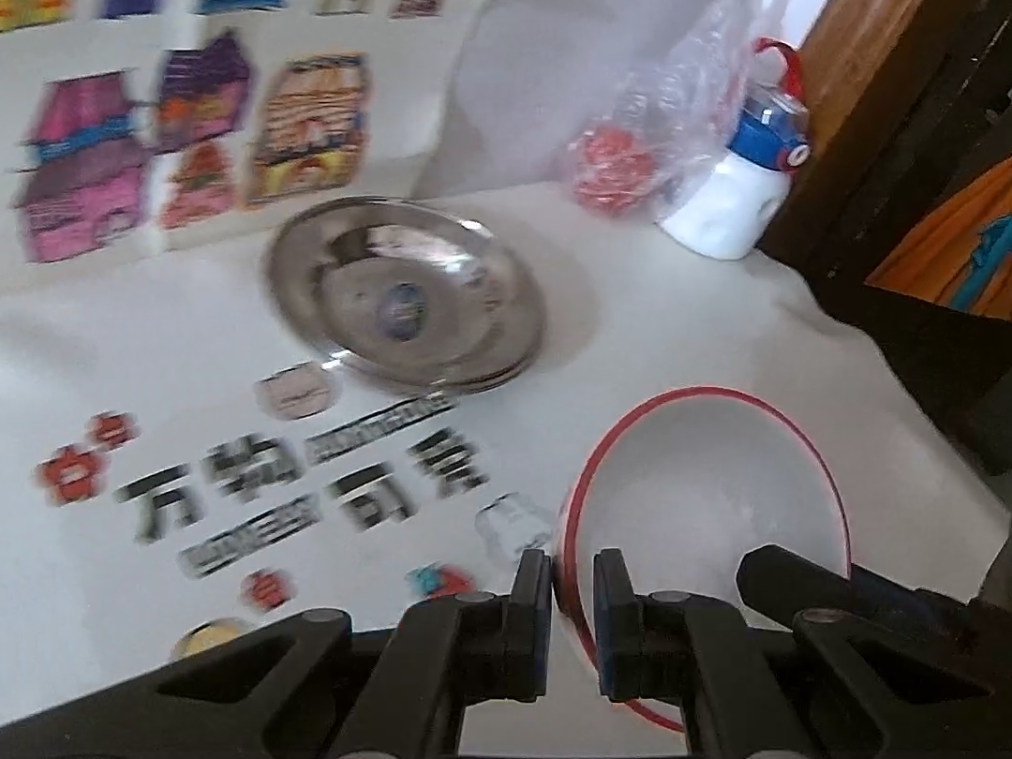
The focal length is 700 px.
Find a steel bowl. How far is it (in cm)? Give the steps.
Position in the image: (407, 292)
Edges: (268, 251), (542, 337)
Span in pixels = √((542 − 268)² + (337 − 251)²) = 287 px
Real span ≈ 16.6 cm
Distance from the camera = focal length × real span ÷ span in pixels = 700 × 16.6 ÷ 287 = 40.5 cm
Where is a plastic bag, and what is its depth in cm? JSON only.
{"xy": [667, 127], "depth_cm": 52.4}
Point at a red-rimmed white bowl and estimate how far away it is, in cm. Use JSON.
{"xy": [698, 479], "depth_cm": 18.1}
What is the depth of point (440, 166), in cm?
49.7
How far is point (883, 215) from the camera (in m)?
0.852
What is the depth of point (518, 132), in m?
0.536
